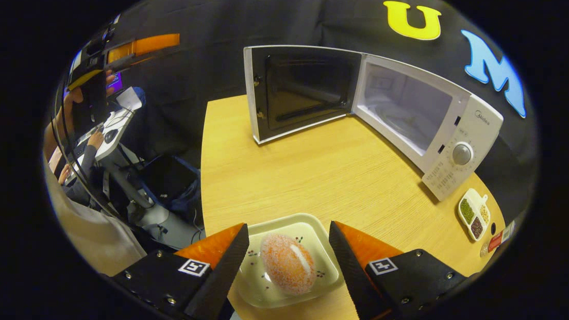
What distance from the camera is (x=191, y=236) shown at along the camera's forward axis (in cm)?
79.9

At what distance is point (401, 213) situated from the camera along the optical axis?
0.231 meters

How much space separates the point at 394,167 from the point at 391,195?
93 millimetres

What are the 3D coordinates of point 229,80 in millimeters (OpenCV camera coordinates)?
(-402, -648, 1006)

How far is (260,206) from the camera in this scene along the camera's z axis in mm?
254

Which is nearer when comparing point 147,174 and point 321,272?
point 321,272

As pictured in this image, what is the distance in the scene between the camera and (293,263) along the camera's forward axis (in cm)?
14.7

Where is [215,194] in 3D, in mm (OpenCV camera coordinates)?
(-124, 69, 269)

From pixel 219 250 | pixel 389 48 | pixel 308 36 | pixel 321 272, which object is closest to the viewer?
pixel 219 250

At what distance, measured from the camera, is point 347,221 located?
0.755 feet

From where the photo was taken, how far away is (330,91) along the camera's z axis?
1.230ft

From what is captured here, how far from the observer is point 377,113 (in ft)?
1.350

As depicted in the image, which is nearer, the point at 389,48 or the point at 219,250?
the point at 219,250

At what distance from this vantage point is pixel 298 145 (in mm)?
370

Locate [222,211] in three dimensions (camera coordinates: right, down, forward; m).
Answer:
(-0.101, 0.095, 0.245)

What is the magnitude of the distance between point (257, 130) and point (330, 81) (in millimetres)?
224

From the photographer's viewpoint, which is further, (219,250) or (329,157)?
(329,157)

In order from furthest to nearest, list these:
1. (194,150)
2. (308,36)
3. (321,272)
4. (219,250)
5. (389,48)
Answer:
(194,150) → (308,36) → (389,48) → (321,272) → (219,250)

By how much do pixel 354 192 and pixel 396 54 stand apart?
769 mm

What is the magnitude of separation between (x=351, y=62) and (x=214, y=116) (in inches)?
17.62

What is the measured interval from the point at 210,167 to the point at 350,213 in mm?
285

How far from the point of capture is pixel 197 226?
849mm

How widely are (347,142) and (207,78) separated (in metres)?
1.046
